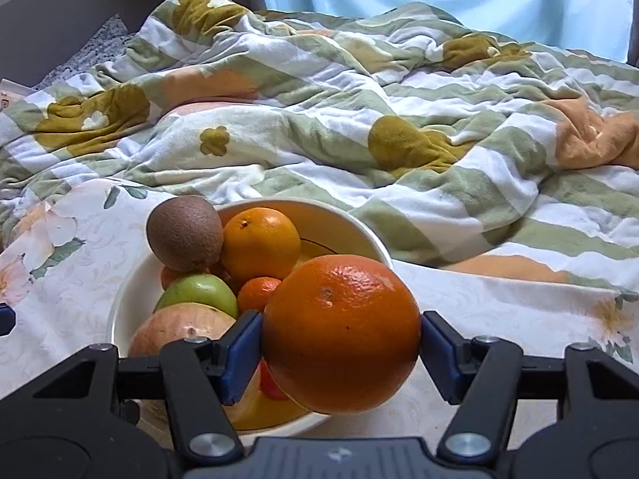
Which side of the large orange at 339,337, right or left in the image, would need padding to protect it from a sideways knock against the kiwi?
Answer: left
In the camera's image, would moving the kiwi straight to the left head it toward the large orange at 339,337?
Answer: no
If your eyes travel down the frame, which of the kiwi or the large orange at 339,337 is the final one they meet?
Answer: the large orange
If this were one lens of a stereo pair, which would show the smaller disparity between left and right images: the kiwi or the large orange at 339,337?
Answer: the kiwi
